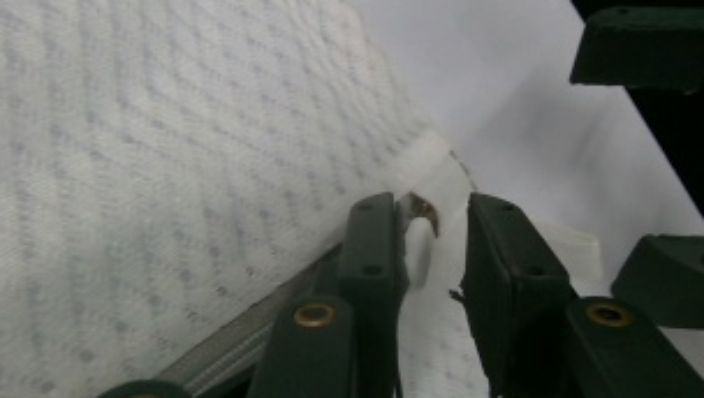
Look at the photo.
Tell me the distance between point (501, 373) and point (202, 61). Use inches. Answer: My estimate is 3.5 inches.
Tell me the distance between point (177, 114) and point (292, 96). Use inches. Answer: My estimate is 1.2 inches.
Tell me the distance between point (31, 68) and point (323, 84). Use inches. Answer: My estimate is 2.5 inches.
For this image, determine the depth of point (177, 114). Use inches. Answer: The camera is 4.2 inches from point (177, 114).
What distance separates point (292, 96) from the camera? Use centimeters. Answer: 12.4 centimeters or so.
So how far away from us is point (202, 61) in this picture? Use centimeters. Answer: Maybe 11.3 centimeters.
